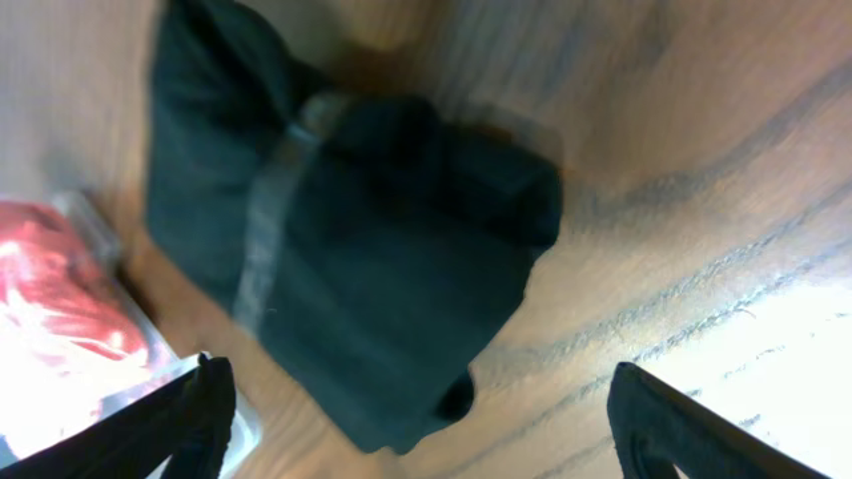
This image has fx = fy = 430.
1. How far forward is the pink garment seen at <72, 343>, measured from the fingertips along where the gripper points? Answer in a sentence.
The forward distance from the fingertips along the tool axis to the pink garment seen at <72, 343> is 14.7 cm.
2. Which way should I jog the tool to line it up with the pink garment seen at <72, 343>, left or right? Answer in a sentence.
The pink garment seen at <72, 343> lies to the gripper's left.
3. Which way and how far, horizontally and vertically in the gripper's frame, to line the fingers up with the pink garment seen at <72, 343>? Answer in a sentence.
To line the gripper up with the pink garment seen at <72, 343> in its own frame, it should move 22.5 cm left and 10.4 cm down.
